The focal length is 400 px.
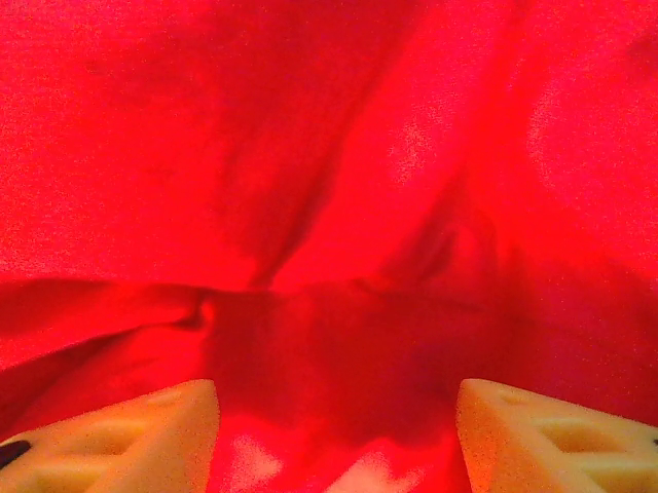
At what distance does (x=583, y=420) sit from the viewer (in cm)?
7.0

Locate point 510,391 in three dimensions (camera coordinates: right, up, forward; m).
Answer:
(0.037, -0.029, 0.081)

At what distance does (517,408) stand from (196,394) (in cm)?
6.3

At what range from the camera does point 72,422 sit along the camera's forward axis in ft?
0.229

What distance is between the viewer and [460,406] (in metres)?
0.092

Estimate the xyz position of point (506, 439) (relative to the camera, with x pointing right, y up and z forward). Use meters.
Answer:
(0.030, -0.032, 0.069)

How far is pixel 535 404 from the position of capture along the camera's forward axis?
7.5 cm

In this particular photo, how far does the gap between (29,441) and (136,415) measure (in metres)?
0.016

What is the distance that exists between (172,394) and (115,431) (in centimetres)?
1.3

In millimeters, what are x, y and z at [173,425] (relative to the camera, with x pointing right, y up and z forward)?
(-28, -31, 71)

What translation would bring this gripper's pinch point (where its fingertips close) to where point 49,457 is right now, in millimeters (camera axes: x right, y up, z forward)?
(-43, 4, -33)

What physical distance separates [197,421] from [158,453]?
0.69 inches

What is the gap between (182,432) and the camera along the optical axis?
0.074 metres

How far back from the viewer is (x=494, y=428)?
0.241 ft

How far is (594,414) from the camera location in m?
0.071

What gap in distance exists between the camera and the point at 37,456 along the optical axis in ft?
0.197

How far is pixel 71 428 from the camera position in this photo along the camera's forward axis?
0.068 m
